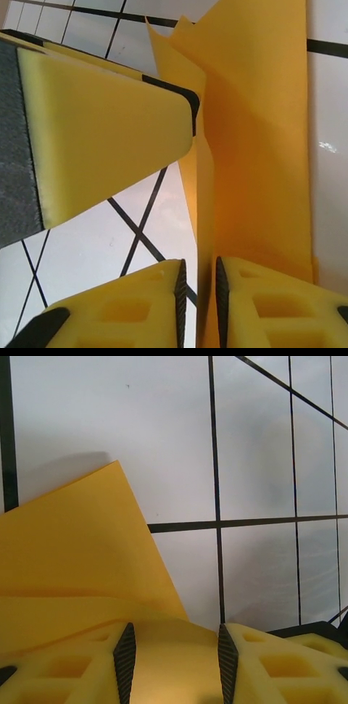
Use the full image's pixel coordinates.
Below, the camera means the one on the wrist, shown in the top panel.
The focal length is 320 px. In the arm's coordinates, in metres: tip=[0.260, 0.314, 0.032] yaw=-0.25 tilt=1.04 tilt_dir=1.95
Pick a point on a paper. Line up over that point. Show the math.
Paper: at (260, 146)
Going straight down, the gripper lands at: (201, 274)
Gap right in the image ~ 0.011 m
Gap up in the image ~ 0.041 m
Image right, in the arm's axes = (cos(yaw), sin(yaw)) = (cos(-0.25), sin(-0.25)) = (0.969, -0.247)
Image up, in the arm's axes = (-sin(yaw), cos(yaw)) = (0.247, 0.969)
Move = gap right * image right + gap up * image up = 0.011 * (0.969, -0.247) + 0.041 * (0.247, 0.969) = (0.021, 0.037) m
New position = tip + move = (0.260, 0.314) + (0.021, 0.037) = (0.281, 0.351) m
Length of the move = sqrt(0.021**2 + 0.037**2) = 0.043 m
Lined up already (within 0.02 m)? 0.043 >= 0.02, so no
